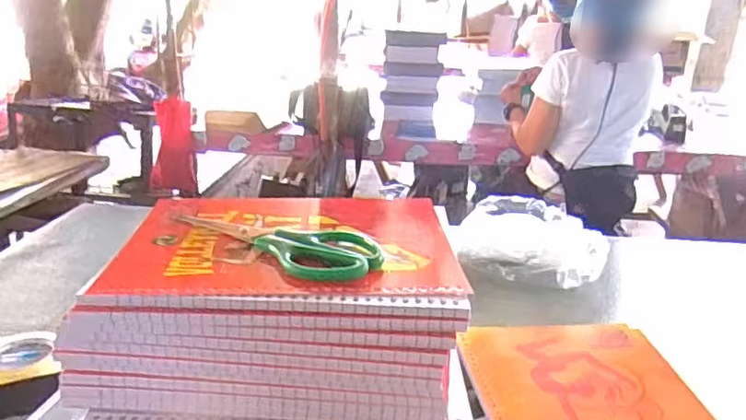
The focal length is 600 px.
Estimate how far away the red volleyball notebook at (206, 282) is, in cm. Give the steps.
Edges: (93, 279), (471, 292)
Actual span ≈ 23.3 cm
Span in the image = √((471 - 93)² + (292 - 279)²) = 378 px
Distance from the camera = focal length × actual span / span in the image = 600 × 23.3 / 378 = 37.0 cm
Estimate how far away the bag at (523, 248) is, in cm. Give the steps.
Edges: (454, 232), (608, 258)
Actual span ≈ 31.2 cm
Span in the image = √((608 - 454)² + (258 - 232)²) = 156 px
Distance from the camera = focal length × actual span / span in the image = 600 × 31.2 / 156 = 120.0 cm
